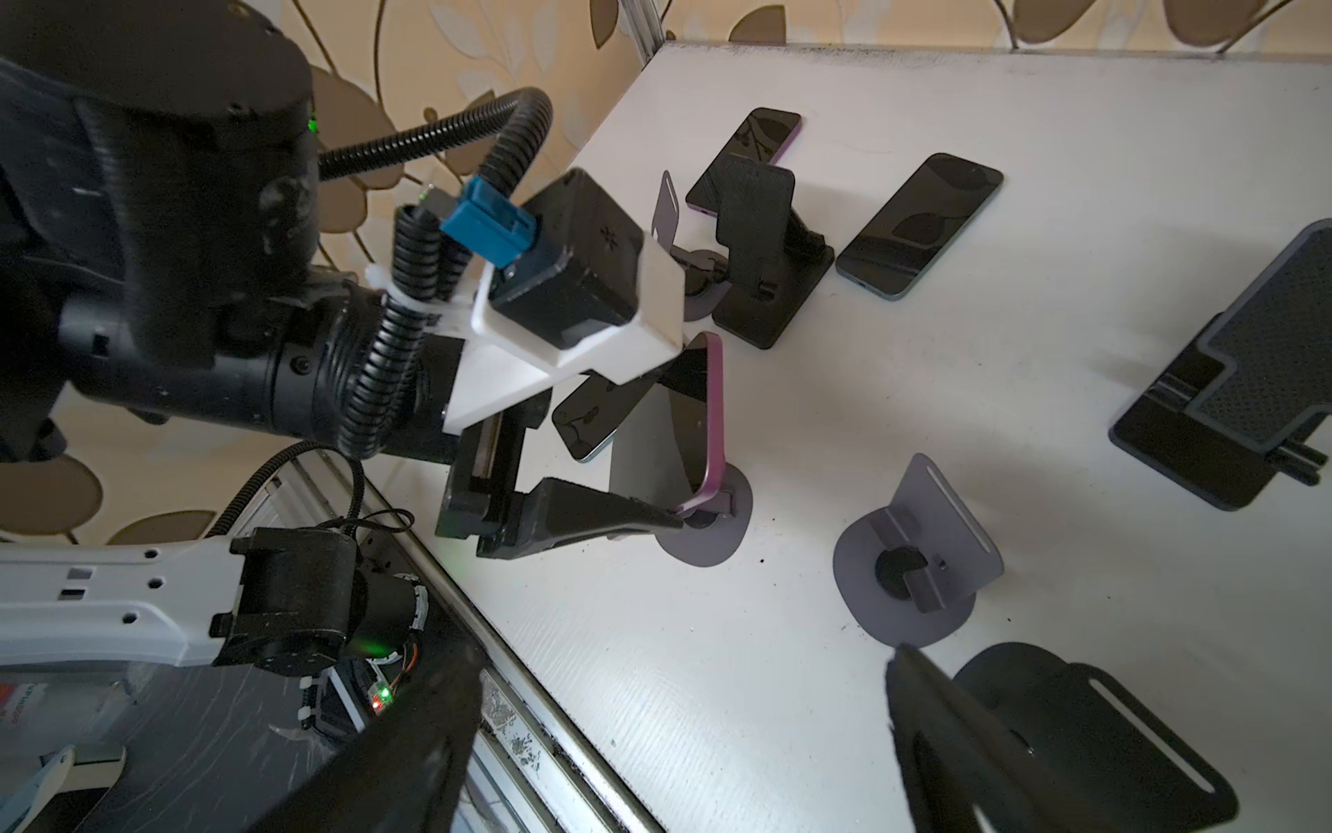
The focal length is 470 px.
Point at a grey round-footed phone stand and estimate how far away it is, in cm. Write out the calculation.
Pixel: (714, 530)
Edge pixels: (680, 559), (751, 487)
Apparent size = √((751 − 680)² + (559 − 487)²) = 101 px
Real size ≈ 7.7 cm
Distance from the camera = focal length × real size ÷ apparent size = 470 × 7.7 ÷ 101 = 35.8 cm
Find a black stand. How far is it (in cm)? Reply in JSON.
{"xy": [982, 721], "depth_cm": 7.3}
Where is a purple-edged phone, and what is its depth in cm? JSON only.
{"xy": [770, 128], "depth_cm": 53.5}
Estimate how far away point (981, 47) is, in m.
0.507
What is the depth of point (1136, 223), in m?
0.359
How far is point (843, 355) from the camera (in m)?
0.398
